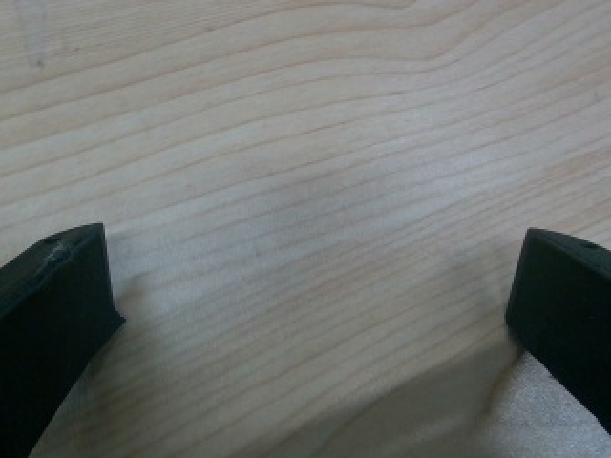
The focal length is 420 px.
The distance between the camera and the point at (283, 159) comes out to 11.6 centimeters.
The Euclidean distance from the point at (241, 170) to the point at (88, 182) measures 4.2 centimeters.
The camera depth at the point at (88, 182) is 10.8 centimeters.
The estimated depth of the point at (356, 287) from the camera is 10.3 centimeters.
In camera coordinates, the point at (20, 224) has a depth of 10.2 centimeters.
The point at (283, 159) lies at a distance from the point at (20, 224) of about 7.2 centimeters.
